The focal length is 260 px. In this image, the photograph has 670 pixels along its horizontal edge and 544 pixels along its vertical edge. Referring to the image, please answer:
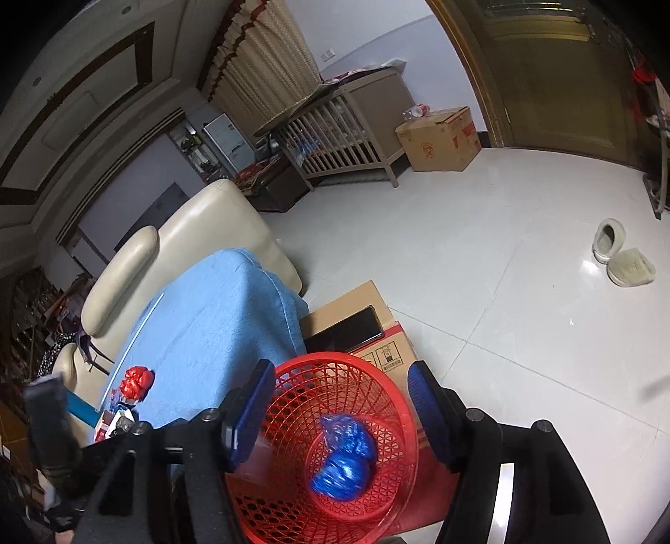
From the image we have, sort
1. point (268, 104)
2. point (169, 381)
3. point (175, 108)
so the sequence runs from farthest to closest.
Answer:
point (175, 108)
point (268, 104)
point (169, 381)

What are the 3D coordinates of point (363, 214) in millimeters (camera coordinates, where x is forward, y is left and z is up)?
(1690, -169, 541)

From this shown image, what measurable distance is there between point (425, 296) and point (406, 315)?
11.4 centimetres

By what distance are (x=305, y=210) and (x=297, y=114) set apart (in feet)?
3.031

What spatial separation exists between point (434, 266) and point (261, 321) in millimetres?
882

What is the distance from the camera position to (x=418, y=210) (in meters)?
1.399

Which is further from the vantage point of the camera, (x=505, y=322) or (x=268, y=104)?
(x=268, y=104)

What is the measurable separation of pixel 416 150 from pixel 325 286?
1.172 m

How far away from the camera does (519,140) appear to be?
1.259m

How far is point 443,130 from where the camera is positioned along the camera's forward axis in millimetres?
1284

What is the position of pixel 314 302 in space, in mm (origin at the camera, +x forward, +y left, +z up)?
(1334, 126, -44)

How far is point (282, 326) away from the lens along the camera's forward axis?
424mm

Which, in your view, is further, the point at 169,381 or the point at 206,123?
the point at 206,123

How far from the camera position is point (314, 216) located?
2.103m

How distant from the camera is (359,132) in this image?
150.7 cm

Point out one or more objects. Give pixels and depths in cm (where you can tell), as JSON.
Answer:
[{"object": "red crumpled wrapper", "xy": [136, 381], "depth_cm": 35.1}, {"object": "red mesh basket", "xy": [335, 361]}, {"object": "cream sofa", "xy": [201, 226], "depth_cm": 83.7}, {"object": "blue-clothed table", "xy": [210, 318], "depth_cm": 40.4}, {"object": "crumpled blue plastic bag", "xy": [344, 458], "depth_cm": 25.1}]

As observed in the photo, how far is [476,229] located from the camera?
3.484 ft

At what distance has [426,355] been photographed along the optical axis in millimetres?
819
